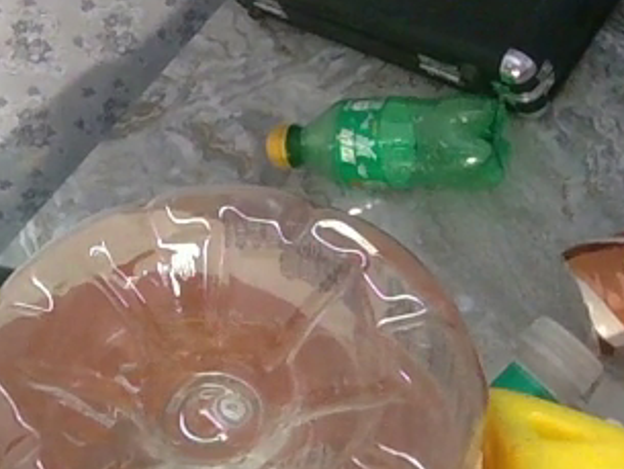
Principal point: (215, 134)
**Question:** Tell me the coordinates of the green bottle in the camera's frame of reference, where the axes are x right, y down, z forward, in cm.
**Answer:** (11.5, 0.4, 50.3)

